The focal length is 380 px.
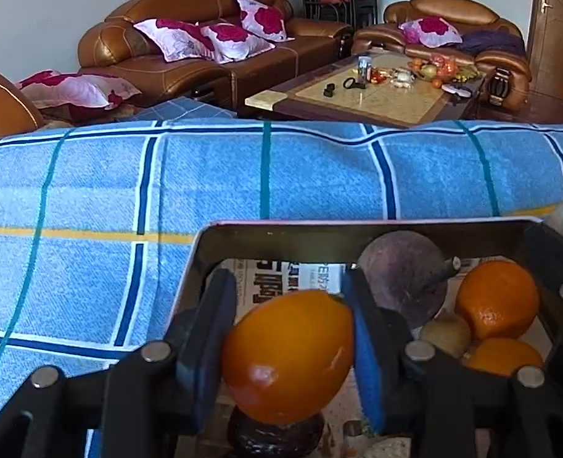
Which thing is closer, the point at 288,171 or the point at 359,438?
the point at 359,438

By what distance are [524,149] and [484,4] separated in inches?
155.74

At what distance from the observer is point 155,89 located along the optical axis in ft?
5.383

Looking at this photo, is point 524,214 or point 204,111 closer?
point 524,214

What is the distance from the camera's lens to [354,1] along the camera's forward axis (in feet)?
10.251

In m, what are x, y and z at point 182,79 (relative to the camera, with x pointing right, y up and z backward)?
(-0.491, 0.725, -1.710)

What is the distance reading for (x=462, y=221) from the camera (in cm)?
19.2

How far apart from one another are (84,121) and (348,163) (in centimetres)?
119.9

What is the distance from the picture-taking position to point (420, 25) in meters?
2.780

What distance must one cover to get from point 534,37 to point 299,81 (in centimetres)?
312.3

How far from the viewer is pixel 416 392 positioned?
7.4 centimetres

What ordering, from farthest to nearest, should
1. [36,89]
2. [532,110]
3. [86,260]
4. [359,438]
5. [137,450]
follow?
1. [532,110]
2. [36,89]
3. [86,260]
4. [359,438]
5. [137,450]

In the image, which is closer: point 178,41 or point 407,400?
point 407,400

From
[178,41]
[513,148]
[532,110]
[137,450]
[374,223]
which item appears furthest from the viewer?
[532,110]

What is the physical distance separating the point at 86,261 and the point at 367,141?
0.687ft

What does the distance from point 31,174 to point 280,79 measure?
90.06 inches

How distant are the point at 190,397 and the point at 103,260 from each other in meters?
0.174

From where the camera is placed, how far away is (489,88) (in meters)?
2.495

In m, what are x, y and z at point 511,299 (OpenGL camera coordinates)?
(0.114, -0.038, -0.162)

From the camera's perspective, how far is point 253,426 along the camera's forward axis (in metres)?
0.131

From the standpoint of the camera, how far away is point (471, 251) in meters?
0.207

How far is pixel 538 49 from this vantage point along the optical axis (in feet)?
9.633

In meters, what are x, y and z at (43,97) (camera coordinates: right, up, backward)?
(-0.814, 0.418, -1.039)
